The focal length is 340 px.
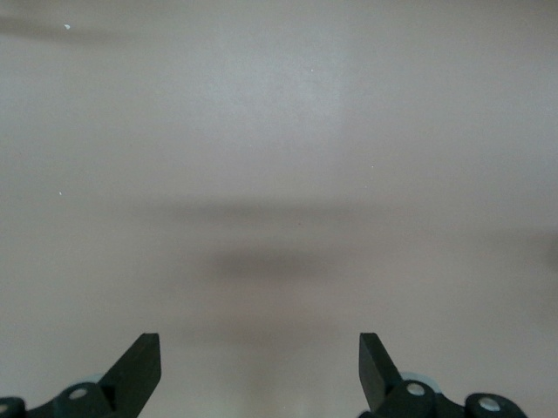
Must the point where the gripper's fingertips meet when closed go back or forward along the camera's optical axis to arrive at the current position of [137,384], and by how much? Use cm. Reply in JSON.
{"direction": "back", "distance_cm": 3.6}

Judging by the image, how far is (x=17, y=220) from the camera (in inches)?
21.31

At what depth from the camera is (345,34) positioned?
1.630 feet

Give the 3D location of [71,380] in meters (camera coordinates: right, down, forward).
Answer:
(-0.380, 0.303, 0.606)

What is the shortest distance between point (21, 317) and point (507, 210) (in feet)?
2.790

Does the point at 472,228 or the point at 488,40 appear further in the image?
the point at 472,228

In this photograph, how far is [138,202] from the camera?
54.2 cm

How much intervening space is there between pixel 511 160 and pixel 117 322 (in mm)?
718

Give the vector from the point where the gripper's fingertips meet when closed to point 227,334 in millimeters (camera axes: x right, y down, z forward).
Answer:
(-85, 154, 433)

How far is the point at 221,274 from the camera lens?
1.880 feet

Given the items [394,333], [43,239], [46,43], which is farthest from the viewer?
[394,333]

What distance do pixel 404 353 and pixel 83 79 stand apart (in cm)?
70.3

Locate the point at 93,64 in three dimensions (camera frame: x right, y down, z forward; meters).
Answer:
(-0.277, -0.220, 0.494)

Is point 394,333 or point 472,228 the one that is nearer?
point 472,228

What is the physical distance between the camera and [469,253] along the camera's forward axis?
0.579m

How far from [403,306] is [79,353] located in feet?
1.905

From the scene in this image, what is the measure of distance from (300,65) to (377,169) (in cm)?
20.1

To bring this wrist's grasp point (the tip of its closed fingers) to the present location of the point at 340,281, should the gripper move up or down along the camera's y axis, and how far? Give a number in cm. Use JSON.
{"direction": "down", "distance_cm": 5.7}

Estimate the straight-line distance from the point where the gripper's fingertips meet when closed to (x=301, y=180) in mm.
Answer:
397

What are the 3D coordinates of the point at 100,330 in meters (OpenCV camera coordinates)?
(-0.318, 0.207, 0.588)

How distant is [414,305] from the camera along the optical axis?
0.596 metres

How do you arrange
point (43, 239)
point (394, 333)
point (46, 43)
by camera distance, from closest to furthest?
point (46, 43), point (43, 239), point (394, 333)

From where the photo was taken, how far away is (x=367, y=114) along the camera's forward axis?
20.60 inches

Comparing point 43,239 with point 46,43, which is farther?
point 43,239

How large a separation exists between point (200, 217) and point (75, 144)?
22.1 cm

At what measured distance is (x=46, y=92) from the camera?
0.501m

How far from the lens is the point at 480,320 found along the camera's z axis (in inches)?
23.89
